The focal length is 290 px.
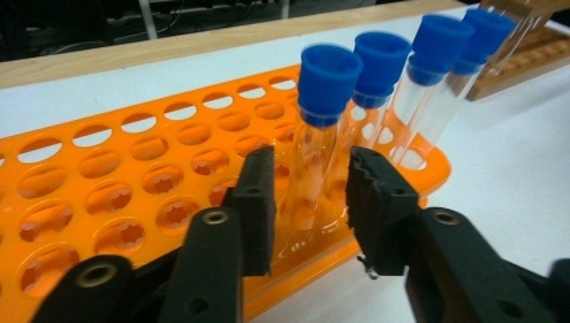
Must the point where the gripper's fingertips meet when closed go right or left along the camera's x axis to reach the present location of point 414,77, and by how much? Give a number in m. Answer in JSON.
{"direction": "right", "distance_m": 0.035}

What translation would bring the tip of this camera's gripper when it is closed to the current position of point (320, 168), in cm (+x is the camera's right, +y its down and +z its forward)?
(0.1, -0.4, -2.3)

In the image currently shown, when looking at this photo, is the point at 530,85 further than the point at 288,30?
No

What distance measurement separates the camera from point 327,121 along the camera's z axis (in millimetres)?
83

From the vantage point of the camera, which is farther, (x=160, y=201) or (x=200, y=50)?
(x=200, y=50)

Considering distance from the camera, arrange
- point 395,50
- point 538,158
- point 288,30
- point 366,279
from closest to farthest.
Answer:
point 395,50 < point 366,279 < point 538,158 < point 288,30

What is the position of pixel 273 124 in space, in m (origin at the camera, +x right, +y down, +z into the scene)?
(-0.006, -0.020, 0.160)

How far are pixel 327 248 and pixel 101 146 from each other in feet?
0.38

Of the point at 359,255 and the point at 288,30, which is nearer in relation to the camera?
the point at 359,255

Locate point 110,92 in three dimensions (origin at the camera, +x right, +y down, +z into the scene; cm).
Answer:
(-15.1, -6.0, 25.2)

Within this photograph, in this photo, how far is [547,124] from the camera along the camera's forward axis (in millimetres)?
261

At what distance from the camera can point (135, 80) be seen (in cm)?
26.8

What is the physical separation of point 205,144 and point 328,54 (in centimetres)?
8.8

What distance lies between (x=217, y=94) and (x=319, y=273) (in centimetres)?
11.7

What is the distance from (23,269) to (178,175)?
0.06 metres

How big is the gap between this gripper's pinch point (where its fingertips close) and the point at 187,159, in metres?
0.06

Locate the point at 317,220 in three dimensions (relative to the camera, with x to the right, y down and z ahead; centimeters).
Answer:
(1.4, 2.4, 11.9)

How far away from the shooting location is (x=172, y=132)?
0.15 metres

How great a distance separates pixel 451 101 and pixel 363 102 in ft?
0.17

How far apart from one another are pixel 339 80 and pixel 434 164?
0.327ft

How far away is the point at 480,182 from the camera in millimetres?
207

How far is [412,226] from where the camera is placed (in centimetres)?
7.1

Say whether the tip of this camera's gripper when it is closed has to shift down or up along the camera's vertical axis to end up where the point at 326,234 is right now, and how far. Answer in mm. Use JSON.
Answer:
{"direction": "down", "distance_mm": 23}

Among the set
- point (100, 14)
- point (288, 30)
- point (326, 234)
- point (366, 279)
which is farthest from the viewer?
point (100, 14)

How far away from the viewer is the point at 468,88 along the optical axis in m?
0.12

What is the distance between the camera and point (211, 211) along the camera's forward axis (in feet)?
0.24

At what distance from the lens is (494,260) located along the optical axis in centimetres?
5.5
